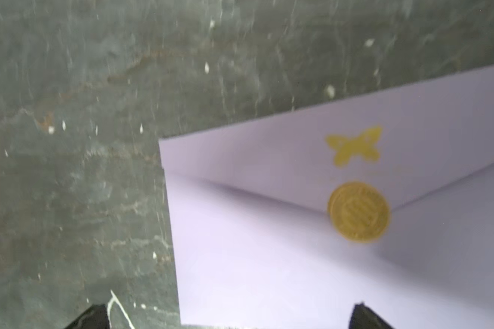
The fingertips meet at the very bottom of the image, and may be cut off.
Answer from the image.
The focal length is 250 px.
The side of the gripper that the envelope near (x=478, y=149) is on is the right.
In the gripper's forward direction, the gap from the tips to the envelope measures 4.0 cm.
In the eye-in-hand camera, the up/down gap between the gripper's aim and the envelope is 4.8 cm up.
